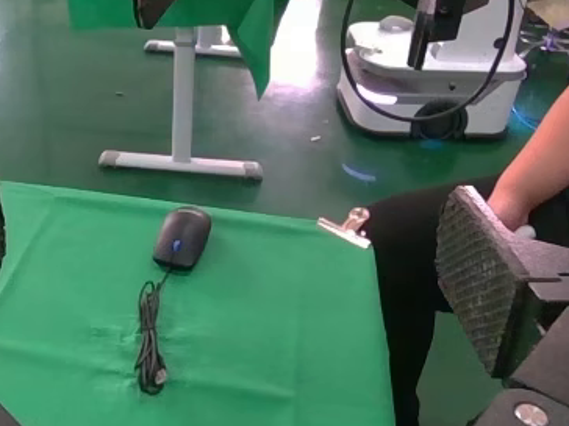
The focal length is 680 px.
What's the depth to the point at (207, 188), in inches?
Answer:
around 78 in
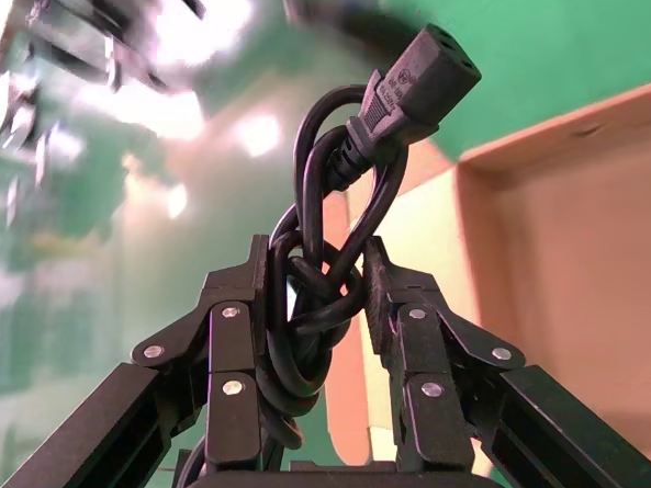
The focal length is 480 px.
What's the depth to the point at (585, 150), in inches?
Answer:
around 15 in
